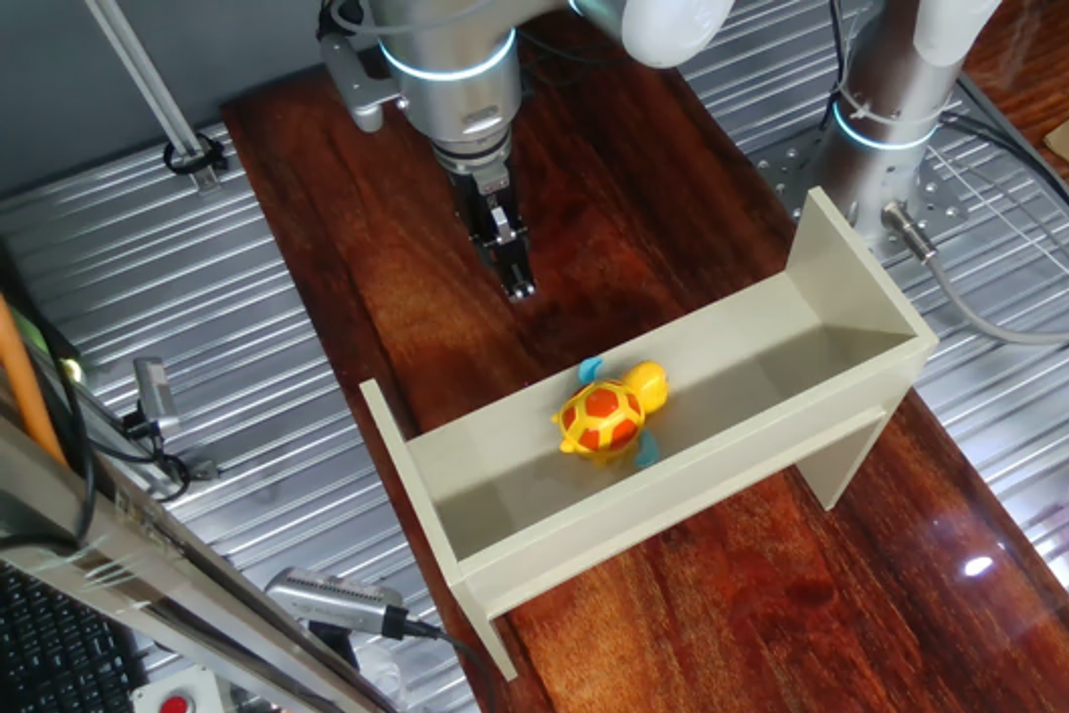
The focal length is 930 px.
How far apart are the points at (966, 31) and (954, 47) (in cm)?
2.1
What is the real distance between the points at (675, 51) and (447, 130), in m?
0.197
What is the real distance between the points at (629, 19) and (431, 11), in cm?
13.3
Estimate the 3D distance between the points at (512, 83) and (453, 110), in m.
0.053
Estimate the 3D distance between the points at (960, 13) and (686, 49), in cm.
38.6
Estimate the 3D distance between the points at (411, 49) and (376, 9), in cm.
3.4
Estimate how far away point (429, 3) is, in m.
0.617
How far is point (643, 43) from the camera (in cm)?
62.9
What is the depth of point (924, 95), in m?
1.005
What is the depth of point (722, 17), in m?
0.656
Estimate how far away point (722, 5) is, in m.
0.645
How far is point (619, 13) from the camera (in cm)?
62.2
